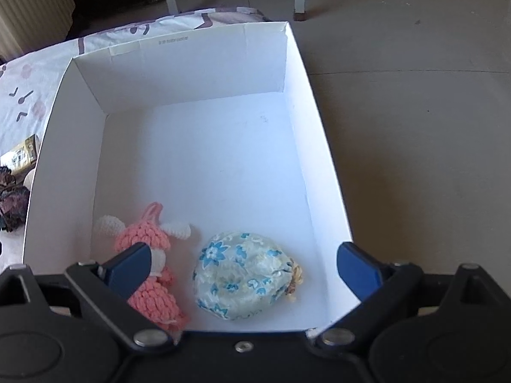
Input: Should a person facing the camera turn left to look at the pink crochet doll?
Output: No
Input: Which direction, left or right in the image, do you nudge the blue floral pouch to move it farther from the pink crochet doll?
Output: Right
